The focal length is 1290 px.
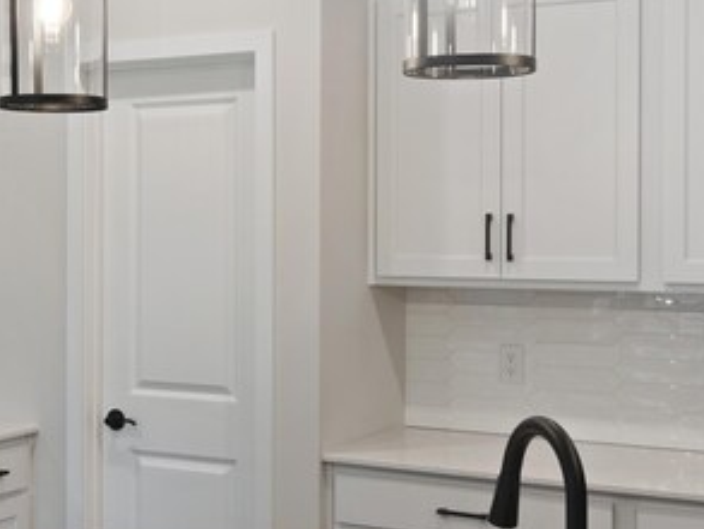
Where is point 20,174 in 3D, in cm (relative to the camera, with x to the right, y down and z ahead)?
(-108, -29, 413)

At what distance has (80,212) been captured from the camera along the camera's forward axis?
4006 millimetres

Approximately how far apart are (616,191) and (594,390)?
0.70 m

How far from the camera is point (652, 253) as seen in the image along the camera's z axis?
12.0ft

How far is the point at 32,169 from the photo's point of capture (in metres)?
4.11

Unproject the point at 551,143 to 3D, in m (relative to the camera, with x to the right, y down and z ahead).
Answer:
(0.56, -0.34, 3.75)

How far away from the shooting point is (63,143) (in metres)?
4.04

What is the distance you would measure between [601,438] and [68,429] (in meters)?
1.65

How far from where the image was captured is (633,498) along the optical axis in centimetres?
342

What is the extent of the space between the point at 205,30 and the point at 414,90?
2.13ft

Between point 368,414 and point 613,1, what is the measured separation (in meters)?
1.40

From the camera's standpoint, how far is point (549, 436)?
5.44 feet

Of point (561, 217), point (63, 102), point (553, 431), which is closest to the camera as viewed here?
point (553, 431)

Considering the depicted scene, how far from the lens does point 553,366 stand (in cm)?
412

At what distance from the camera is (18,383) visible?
4.14 metres

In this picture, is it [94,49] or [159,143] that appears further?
[159,143]

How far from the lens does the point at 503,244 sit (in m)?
3.80

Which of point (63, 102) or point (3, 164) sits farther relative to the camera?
point (3, 164)

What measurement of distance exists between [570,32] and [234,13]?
957 millimetres

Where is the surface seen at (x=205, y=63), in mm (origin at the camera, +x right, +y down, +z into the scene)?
(-440, -604, 3870)

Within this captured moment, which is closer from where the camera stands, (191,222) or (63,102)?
(63,102)

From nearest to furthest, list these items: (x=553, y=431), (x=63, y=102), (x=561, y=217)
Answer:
(x=553, y=431)
(x=63, y=102)
(x=561, y=217)

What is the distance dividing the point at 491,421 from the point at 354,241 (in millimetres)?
762
